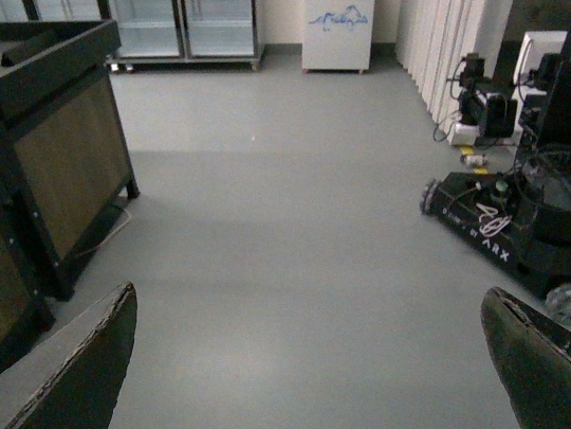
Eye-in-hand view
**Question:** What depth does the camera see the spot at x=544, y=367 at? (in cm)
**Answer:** about 8.2 centimeters

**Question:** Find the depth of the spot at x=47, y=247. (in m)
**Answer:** about 1.133 meters

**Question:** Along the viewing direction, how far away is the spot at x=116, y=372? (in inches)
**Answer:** about 3.5 inches

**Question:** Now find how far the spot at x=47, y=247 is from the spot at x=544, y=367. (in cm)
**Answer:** about 126.7 centimeters

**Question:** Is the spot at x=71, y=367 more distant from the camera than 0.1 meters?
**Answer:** no

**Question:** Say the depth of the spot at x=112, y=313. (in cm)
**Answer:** about 8.5 centimeters

